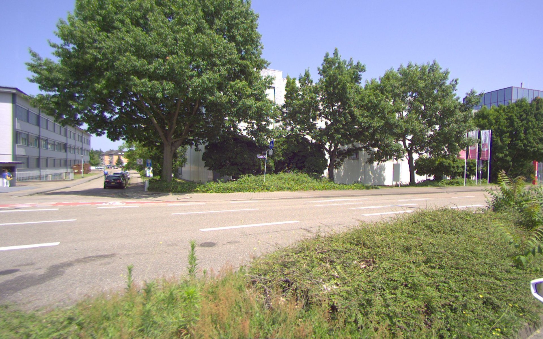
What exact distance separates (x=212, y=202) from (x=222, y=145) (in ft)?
40.0

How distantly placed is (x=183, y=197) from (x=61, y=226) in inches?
371

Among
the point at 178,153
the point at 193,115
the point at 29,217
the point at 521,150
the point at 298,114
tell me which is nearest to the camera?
the point at 29,217

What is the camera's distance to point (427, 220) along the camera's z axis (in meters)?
3.88

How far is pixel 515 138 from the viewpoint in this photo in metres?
37.9

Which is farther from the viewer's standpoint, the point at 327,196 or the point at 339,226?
the point at 327,196

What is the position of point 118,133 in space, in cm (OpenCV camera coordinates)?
(-1330, -316, 2382)

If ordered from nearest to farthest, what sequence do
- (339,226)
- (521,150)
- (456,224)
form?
(456,224)
(339,226)
(521,150)

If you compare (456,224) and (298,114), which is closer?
(456,224)

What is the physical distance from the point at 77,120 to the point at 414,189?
28.4 m

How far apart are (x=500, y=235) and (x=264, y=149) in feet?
56.6

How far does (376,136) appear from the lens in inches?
1005

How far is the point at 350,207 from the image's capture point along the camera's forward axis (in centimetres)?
1201

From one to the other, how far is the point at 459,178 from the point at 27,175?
195 feet

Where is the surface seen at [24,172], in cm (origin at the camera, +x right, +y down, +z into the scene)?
(-3752, 12, 4200)

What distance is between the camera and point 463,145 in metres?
35.5

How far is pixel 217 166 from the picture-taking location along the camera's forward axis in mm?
25540

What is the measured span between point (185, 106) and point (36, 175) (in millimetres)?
29758

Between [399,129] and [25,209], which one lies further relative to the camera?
[399,129]

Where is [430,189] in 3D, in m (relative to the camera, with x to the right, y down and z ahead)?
(13.95, 1.54, 24.75)

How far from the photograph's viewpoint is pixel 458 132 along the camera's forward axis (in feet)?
95.6

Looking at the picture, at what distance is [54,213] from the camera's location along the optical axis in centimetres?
932

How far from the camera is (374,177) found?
43182 mm
